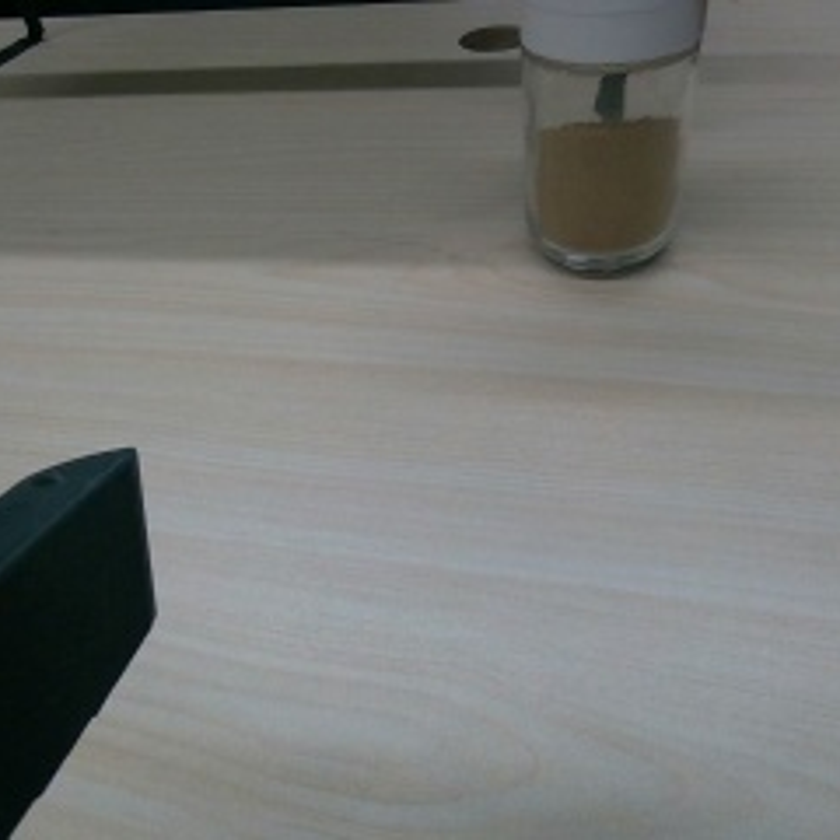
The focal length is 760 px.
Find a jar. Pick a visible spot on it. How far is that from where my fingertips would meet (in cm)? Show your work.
Where the fingertips would meet: at (502, 478), depth ≈ 11.2 cm
Jar: at (607, 47), depth ≈ 22.3 cm
Forward = object depth − fingertip depth = 22.3 − 11.2 = 11.1 cm
Right of the fingertips ≈ 4.0 cm
Down from the fingertips ≈ -11.9 cm
Distance = √(forward² + right² + down²) = √(11.1² + 4.0² + (-11.9)²) = 16.8 cm
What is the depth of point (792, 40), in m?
0.42
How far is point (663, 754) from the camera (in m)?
0.15
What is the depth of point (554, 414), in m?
0.23
